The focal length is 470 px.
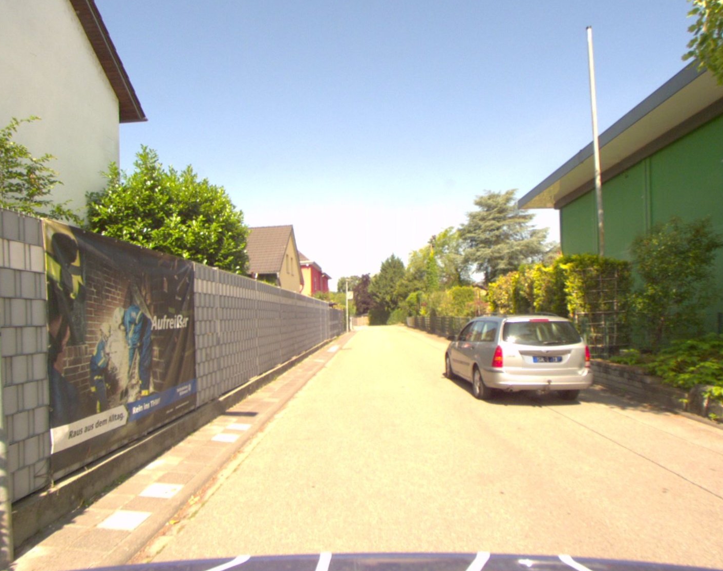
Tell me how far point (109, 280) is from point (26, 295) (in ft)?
3.65

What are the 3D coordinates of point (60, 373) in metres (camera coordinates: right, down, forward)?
(-2.40, 0.70, 3.46)

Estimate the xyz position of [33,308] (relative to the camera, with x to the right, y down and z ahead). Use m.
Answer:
(-2.46, 0.17, 3.28)

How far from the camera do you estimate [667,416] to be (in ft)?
24.7

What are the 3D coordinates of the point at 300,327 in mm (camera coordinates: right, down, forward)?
(-2160, 1465, 15713)

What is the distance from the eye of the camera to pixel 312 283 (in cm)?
4216

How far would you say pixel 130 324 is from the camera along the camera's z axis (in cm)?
464

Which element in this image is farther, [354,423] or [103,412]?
[354,423]

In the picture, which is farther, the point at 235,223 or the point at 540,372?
the point at 235,223

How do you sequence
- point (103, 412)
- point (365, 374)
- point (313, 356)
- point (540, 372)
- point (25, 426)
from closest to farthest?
1. point (25, 426)
2. point (103, 412)
3. point (540, 372)
4. point (365, 374)
5. point (313, 356)

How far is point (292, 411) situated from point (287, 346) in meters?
5.01

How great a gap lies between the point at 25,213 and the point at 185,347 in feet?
12.6

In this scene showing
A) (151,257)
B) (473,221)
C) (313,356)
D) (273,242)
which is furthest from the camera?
(473,221)

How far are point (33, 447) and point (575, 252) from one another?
731 inches

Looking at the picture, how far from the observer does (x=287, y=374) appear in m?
12.7

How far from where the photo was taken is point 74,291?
3.74 meters

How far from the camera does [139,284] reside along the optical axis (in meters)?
4.83

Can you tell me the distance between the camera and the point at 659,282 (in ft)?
31.3

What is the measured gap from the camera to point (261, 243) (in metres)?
29.6

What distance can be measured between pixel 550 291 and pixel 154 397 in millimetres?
10601

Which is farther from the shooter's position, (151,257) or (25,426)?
(151,257)

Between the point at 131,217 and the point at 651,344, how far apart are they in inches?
452

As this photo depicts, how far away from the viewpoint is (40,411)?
3250 millimetres
